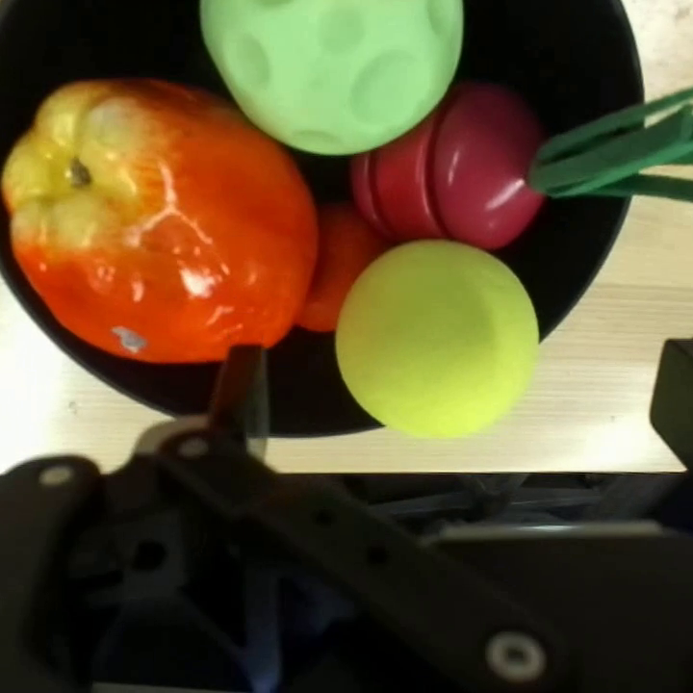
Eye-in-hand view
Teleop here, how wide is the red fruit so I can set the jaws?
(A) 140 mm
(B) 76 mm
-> B
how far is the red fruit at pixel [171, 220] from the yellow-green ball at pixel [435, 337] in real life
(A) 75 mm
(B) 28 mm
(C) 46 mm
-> A
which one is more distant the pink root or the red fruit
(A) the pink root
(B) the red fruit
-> A
